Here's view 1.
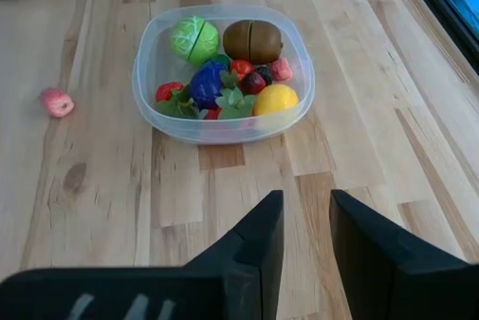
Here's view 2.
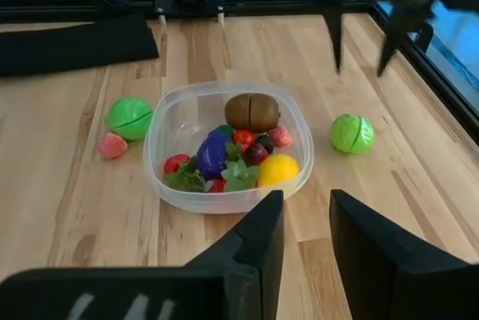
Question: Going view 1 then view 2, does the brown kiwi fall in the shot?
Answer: yes

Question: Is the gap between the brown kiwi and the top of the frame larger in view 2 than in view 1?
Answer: yes

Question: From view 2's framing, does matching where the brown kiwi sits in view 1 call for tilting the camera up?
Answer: no

